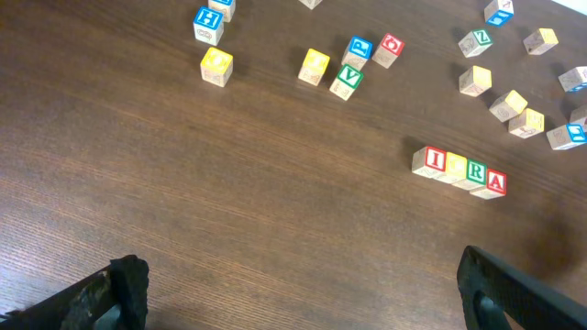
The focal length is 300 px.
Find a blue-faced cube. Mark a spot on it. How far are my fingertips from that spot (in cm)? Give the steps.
Where the fingertips would meet: at (291, 270), depth: about 9.5 cm
Blue-faced cube: at (208, 24), depth: about 37.1 cm
Forward = object depth - fingertip depth = 37.1 - 9.5 = 27.6 cm
Right of the fingertips: about -10.6 cm
Down from the fingertips: about -21.1 cm
Straight-line distance = sqrt(forward^2 + right^2 + down^2) = sqrt(27.6^2 + (-10.6)^2 + (-21.1)^2) = 36.3 cm
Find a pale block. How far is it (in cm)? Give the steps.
Pixel: (508, 105)
Edges: (499, 97), (517, 114)
Apparent size = sqrt((517 - 499)^2 + (114 - 97)^2) = 25 px
Real size: about 3.6 cm
Depth = focal length * real size / apparent size = 300 * 3.6 / 25 = 43.2 cm
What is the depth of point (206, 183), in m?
0.343
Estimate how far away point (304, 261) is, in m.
0.340
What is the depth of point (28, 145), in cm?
31.6
